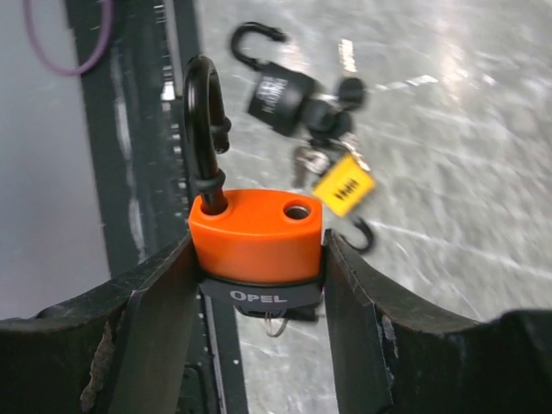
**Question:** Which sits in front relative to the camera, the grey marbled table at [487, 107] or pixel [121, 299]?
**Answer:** pixel [121, 299]

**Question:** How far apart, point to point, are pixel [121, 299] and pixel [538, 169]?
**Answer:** 33.7 centimeters

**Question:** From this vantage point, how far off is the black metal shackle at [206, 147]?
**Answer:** 10.5 centimeters

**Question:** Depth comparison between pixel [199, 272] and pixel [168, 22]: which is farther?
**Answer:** pixel [168, 22]

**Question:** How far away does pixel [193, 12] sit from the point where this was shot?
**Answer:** 39.5 centimeters

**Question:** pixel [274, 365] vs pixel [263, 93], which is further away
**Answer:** pixel [274, 365]

